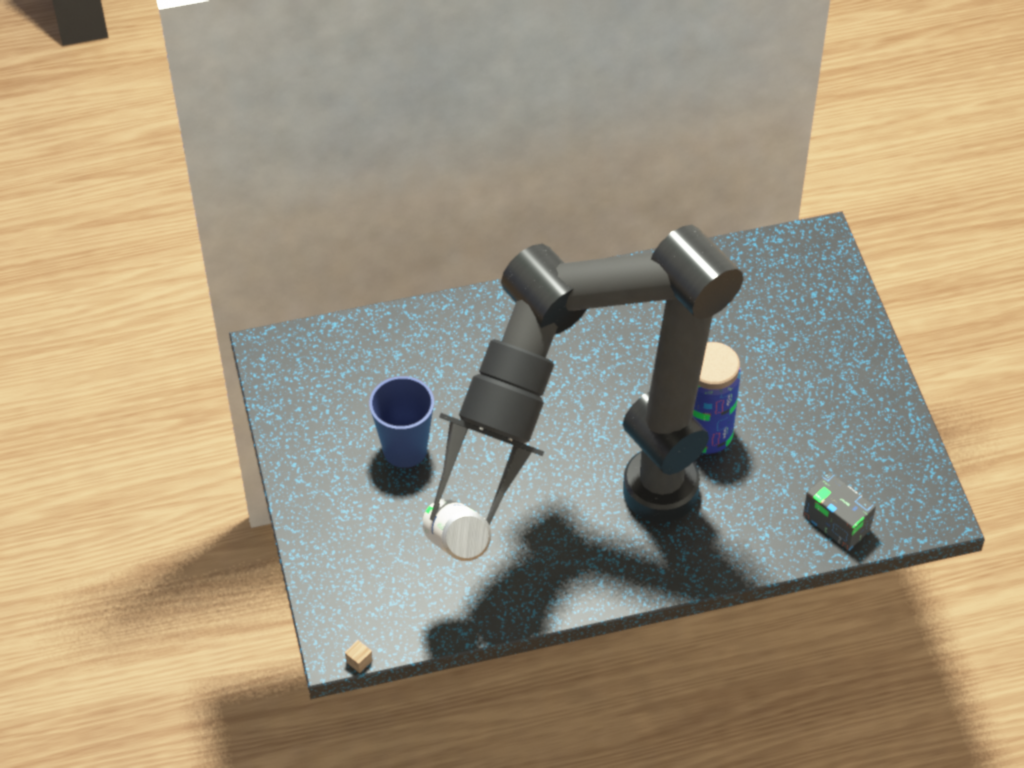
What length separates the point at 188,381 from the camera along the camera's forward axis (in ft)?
12.202

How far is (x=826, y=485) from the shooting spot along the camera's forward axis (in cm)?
272.0

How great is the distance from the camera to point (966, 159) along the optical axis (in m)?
3.985

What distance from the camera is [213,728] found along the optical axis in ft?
11.015

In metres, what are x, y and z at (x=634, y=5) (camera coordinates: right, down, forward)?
(0.149, -0.461, 2.858)

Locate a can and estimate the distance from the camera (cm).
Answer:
[457,530], 246.1 cm

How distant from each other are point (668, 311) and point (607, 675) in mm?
1037

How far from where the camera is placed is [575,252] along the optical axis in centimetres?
321.6

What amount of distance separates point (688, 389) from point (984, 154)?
5.212 feet

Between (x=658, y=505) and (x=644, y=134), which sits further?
(x=644, y=134)

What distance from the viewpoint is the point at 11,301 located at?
3.816 meters

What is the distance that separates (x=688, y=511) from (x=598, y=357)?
0.826 feet

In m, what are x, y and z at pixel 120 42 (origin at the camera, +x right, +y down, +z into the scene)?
(-0.693, -0.605, 4.157)

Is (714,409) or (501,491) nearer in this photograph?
(501,491)

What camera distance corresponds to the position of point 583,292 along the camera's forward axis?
8.170 ft

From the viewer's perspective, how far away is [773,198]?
10.591ft

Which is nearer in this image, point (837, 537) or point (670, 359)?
point (670, 359)

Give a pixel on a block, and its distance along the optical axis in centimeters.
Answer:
(358, 656), 262.3 centimeters

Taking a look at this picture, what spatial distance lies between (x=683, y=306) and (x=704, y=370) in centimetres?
24.3
